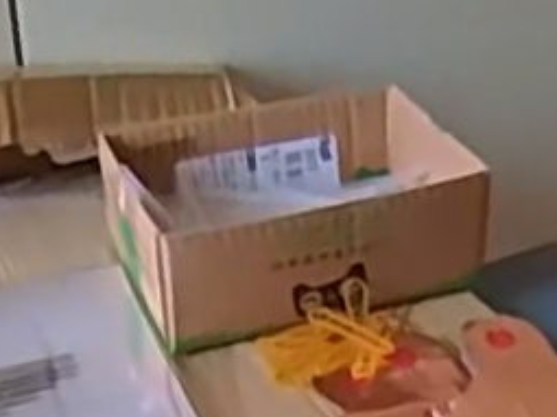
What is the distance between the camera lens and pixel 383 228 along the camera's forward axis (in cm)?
68.5

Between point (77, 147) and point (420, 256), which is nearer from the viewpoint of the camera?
point (420, 256)

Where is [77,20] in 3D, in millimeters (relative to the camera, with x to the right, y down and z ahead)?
(-129, -120, 850)

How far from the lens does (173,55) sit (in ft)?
2.955

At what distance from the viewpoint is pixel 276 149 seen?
783mm

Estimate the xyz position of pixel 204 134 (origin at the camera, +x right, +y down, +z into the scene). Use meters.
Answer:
(-0.043, -0.043, 0.766)

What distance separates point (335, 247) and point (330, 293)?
26 mm

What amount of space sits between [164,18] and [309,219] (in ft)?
0.896

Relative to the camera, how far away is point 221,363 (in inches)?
26.57

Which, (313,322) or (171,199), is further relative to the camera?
(171,199)

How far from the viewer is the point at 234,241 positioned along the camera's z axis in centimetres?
65.2

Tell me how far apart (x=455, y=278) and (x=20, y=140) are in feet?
0.910

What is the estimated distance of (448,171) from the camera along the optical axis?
0.737 m

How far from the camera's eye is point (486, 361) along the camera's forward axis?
65.0 cm

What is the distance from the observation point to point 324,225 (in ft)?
2.205

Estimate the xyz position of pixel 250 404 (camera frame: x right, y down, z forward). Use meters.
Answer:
(-0.014, 0.095, 0.642)

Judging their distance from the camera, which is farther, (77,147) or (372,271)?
(77,147)

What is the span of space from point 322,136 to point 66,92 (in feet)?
0.523

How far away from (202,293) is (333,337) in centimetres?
7.2

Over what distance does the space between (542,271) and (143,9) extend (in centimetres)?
31.2

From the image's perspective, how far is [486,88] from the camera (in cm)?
107.4
